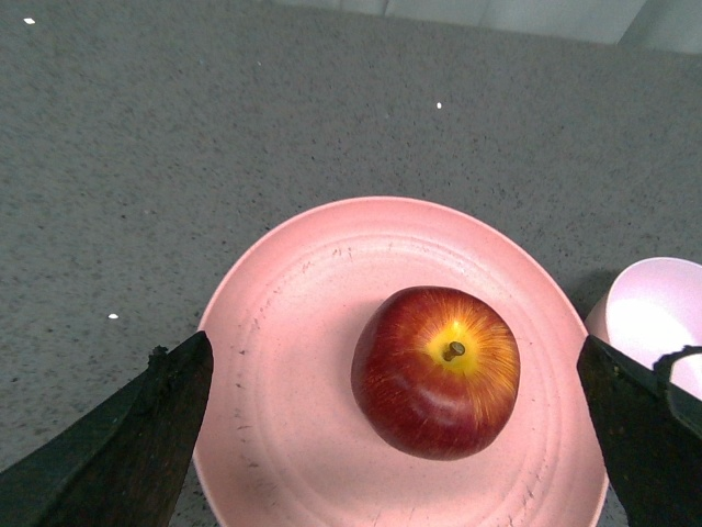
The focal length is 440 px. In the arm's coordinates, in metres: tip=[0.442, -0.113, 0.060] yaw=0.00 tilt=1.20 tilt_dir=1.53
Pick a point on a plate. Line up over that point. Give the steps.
Plate: at (289, 452)
Where the gripper would land: (331, 491)
Error right in the image: about -0.022 m
Error up in the image: about 0.017 m
Image right, in the arm's axes = (cos(yaw), sin(yaw)) = (cos(0.00), sin(0.00)) = (1.000, 0.000)
Image up, in the arm's axes = (-sin(yaw), cos(yaw)) = (0.000, 1.000)
Move = error right * image right + error up * image up = -0.022 * (1.000, 0.000) + 0.017 * (0.000, 1.000) = (-0.022, 0.017) m
Target = tip + move = (0.442, -0.113) + (-0.022, 0.017) = (0.420, -0.096) m
Distance to move = sqrt((-0.022)^2 + 0.017^2) = 0.028 m
Already lined up (within 0.02 m)? 0.028 >= 0.02, so no
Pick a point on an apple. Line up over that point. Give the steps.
Apple: at (434, 368)
Where the gripper would land: (331, 491)
Error right in the image: about 0.035 m
Error up in the image: about 0.033 m
Image right, in the arm's axes = (cos(yaw), sin(yaw)) = (cos(0.00), sin(0.00)) = (1.000, 0.000)
Image up, in the arm's axes = (-sin(yaw), cos(yaw)) = (0.000, 1.000)
Move = error right * image right + error up * image up = 0.035 * (1.000, 0.000) + 0.033 * (0.000, 1.000) = (0.035, 0.033) m
Target = tip + move = (0.442, -0.113) + (0.035, 0.033) = (0.477, -0.080) m
Distance to move = sqrt(0.035^2 + 0.033^2) = 0.048 m
Already lined up (within 0.02 m)? 0.048 >= 0.02, so no
